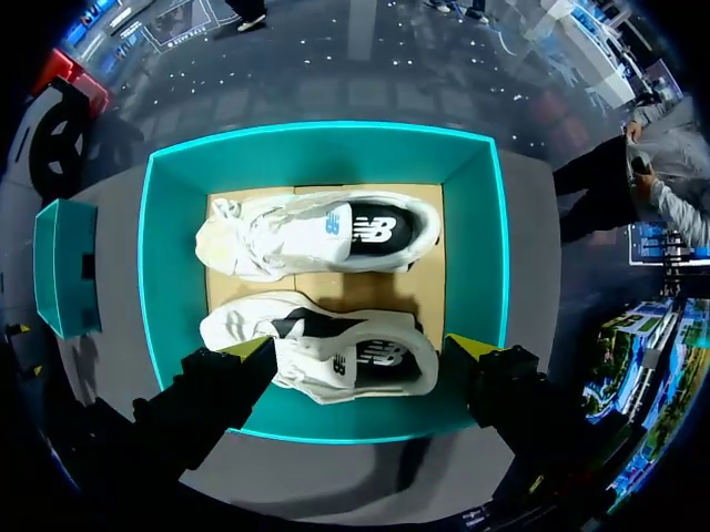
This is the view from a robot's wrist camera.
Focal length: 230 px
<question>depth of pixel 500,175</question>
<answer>The camera is 188 mm from pixel 500,175.</answer>
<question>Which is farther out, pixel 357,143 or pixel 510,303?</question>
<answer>Pixel 510,303 is farther.</answer>
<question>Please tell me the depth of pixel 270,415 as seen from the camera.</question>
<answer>It's roughly 202 mm from the lens.</answer>
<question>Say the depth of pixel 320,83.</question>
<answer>Its depth is about 327 mm.</answer>
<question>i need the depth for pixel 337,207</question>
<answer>Estimated at 211 mm.</answer>
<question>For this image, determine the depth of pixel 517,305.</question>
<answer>Estimated at 337 mm.</answer>
